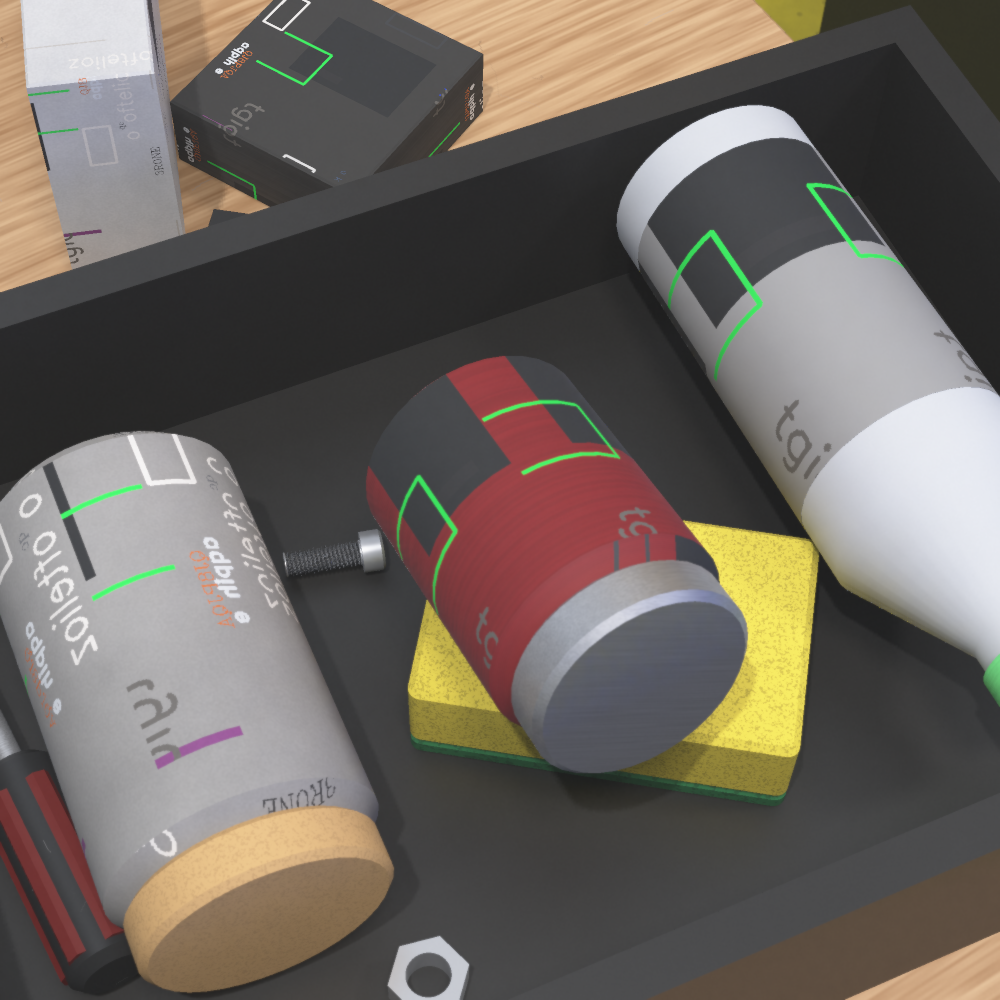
Please tell me the depth of the jar at (185, 713) as seen from the camera. No need to be exact.
approximately 51 centimeters
Tell me how far into the scene pixel (832, 509) sits, measured from the camera. No need to be exact.
approximately 56 centimeters
Looking at this photo, what's the depth of pixel (903, 48)? No need to be exact.
approximately 64 centimeters
